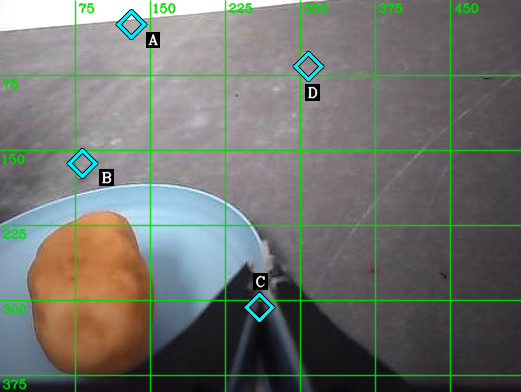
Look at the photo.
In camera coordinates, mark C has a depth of 111 mm.
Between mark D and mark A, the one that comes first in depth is mark D.
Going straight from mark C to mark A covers 742 mm.
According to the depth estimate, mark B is 461 mm from the camera.
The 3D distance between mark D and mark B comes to 243 mm.
